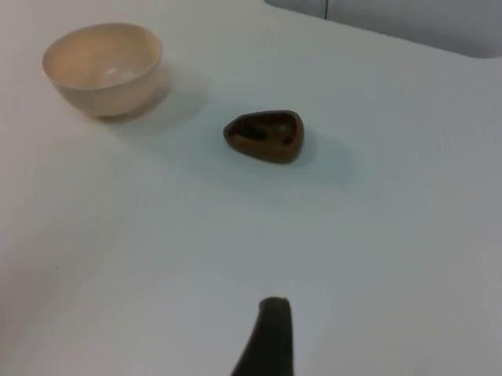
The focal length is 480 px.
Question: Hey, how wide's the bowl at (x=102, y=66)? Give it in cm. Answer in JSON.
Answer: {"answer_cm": 13.6}

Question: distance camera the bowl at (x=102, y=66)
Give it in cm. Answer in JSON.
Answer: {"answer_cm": 65.5}

